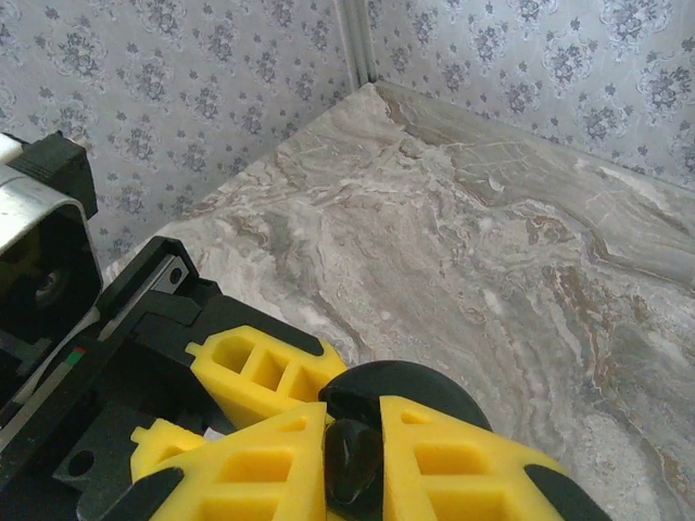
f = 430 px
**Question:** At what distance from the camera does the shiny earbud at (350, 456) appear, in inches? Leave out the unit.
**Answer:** 3.4

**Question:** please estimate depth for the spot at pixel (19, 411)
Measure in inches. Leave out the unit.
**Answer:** 4.3

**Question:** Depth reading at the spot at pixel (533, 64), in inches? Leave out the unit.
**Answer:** 21.8

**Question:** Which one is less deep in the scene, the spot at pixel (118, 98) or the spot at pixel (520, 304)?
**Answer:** spot at pixel (520, 304)

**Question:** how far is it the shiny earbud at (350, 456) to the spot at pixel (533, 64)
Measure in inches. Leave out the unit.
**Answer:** 23.8

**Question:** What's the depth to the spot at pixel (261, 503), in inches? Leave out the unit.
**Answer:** 2.3

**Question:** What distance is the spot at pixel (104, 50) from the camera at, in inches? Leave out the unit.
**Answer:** 20.3

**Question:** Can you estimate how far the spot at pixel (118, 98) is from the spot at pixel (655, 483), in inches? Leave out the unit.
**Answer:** 27.6

